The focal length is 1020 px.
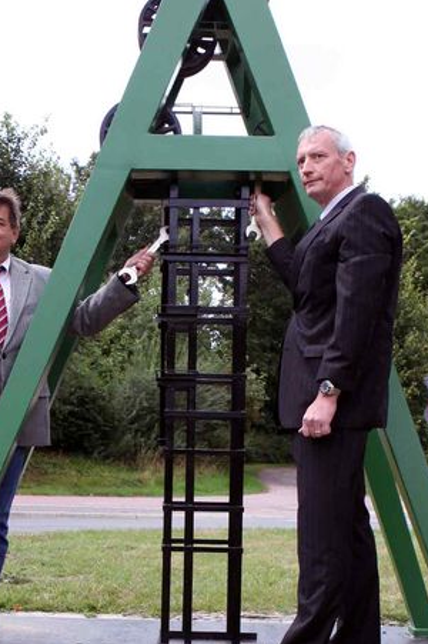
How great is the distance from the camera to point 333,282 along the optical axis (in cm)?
401

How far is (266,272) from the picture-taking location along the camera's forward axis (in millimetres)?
33341

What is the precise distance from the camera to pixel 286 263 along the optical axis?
415 centimetres

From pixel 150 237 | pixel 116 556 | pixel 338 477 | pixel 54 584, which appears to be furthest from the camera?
pixel 150 237

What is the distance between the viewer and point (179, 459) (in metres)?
23.7

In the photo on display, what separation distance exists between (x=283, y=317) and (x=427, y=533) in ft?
93.4

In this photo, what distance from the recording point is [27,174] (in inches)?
830

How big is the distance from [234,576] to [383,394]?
3.72 feet

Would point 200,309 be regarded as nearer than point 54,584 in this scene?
Yes

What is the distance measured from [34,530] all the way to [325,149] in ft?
28.9

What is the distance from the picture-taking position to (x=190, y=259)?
14.7 ft

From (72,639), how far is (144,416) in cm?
1762

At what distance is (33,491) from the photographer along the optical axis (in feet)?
64.4

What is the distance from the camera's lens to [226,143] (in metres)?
4.37

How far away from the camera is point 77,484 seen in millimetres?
20659

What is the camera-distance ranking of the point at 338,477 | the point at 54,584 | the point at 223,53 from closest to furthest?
1. the point at 338,477
2. the point at 223,53
3. the point at 54,584

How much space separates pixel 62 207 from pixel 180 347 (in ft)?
12.6

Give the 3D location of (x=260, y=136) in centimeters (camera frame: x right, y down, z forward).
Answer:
(20, -83, 461)

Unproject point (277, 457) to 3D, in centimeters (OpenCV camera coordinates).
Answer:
(205, 441, 3314)

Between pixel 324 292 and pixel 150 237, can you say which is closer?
pixel 324 292

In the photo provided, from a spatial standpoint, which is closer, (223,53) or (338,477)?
(338,477)

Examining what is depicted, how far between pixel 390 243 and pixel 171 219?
3.41 feet

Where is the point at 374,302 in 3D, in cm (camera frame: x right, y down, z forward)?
(60, -7, 386)
